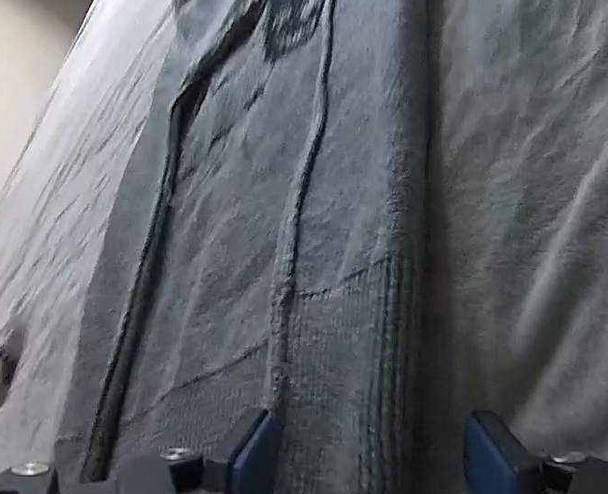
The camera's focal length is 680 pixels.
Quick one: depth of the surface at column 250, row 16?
0.386 m.

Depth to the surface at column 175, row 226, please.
0.340 m.

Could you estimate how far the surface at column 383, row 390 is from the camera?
0.156 m.

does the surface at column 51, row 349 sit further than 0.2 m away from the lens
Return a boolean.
True

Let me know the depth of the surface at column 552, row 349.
0.129 m.

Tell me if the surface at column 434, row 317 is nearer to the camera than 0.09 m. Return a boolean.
False

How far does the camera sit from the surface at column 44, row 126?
1.336 m.

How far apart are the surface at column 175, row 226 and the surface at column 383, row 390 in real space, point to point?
0.208 m.

